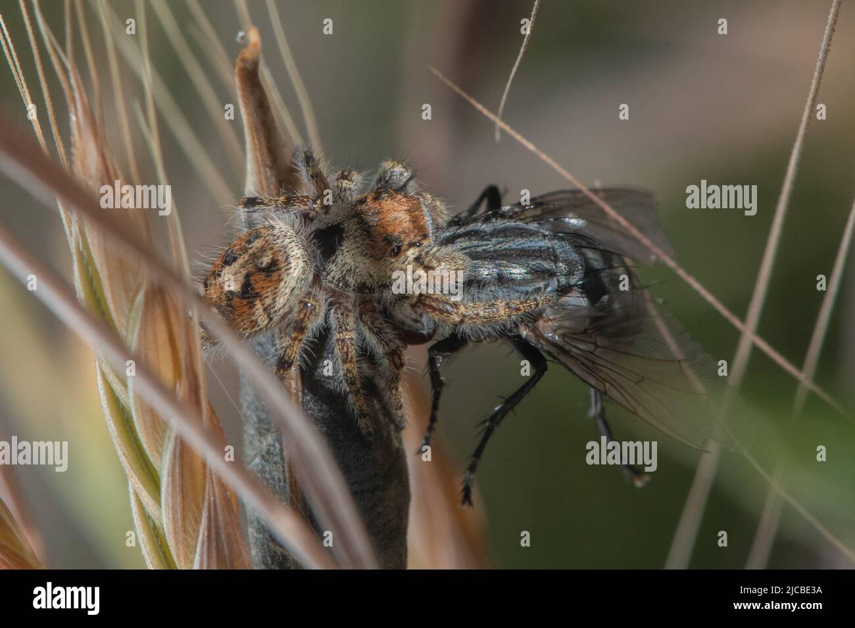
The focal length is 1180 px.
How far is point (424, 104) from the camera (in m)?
0.072
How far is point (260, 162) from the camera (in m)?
0.053
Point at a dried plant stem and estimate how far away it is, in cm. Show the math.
Location: (652, 249)
Edges: (433, 67), (847, 416)
Size in pixels = √((847 - 433)² + (416 - 67)²) = 541 px
Physical size ≈ 2.1 cm
Distance = focal length · physical size / size in pixels = 1180 · 2.1 / 541 = 4.6 cm
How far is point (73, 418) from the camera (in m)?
0.055
